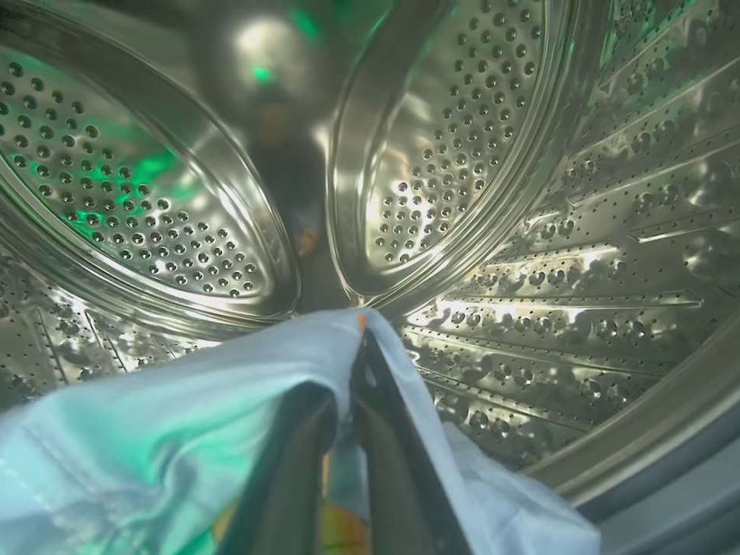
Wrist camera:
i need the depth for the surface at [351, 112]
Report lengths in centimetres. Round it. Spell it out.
thirty-two centimetres
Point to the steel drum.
[593, 269]
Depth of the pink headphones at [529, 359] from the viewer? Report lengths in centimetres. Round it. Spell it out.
can't see any pink headphones
